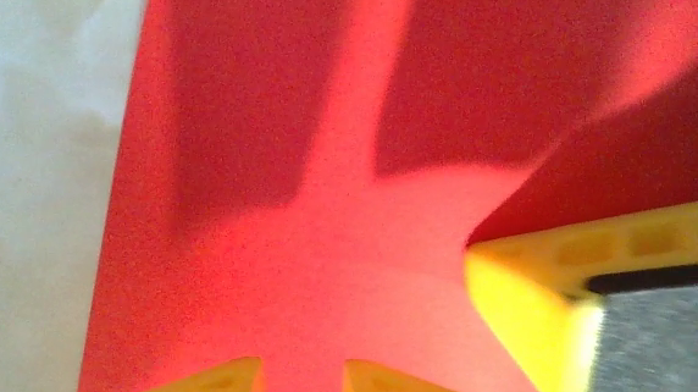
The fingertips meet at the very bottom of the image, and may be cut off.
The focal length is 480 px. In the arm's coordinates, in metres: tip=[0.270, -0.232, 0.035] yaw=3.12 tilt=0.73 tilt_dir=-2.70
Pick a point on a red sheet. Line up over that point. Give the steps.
Red sheet: pixel (374, 89)
Going straight down, the gripper lands at: (251, 349)
Offset right in the picture ≈ 0.023 m
Offset up in the picture ≈ 0.057 m
Picture right, in the arm's axes = (cos(yaw), sin(yaw)) = (cos(3.12), sin(3.12)) = (-1.000, 0.022)
Picture up, in the arm's axes = (-sin(yaw), cos(yaw)) = (-0.022, -1.000)
Move = offset right × picture right + offset up × picture up = 0.023 × (-1.000, 0.022) + 0.057 × (-0.022, -1.000) = (-0.024, -0.056) m
Goal = tip + move = (0.270, -0.232) + (-0.024, -0.056) = (0.246, -0.288) m
Length of the move = √((-0.024)² + (-0.056)²) = 0.061 m
Lined up to begin with (within 0.02 m)? 0.061 ≥ 0.02, so no
